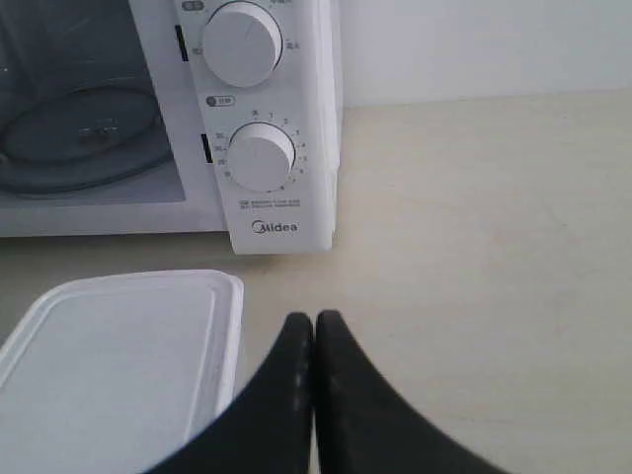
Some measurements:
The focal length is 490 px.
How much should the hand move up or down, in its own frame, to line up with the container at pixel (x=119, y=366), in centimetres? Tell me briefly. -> It's 10 centimetres down.
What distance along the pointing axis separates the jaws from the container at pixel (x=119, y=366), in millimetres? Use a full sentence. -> Only counting the approach direction, the container at pixel (x=119, y=366) is forward of the fingertip plane by 121 millimetres.
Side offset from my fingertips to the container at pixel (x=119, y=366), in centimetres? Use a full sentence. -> The left/right displacement of the container at pixel (x=119, y=366) relative to the tool tip is 10 centimetres to the left.
